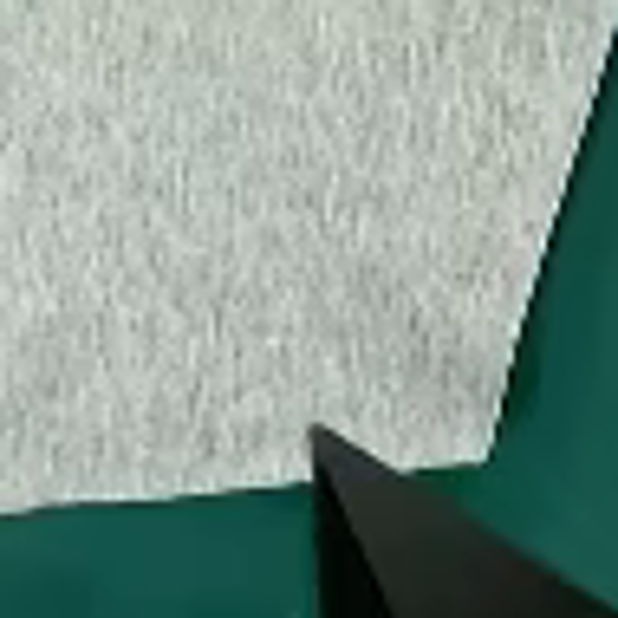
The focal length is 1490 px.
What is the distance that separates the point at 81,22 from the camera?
30.8 centimetres

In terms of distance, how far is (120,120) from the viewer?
315 mm

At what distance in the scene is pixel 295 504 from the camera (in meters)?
0.346

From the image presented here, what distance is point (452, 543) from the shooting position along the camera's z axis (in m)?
0.137

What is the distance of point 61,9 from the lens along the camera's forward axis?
12.09 inches

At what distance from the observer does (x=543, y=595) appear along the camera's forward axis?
127 millimetres

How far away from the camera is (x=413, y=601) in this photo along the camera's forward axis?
0.424 ft
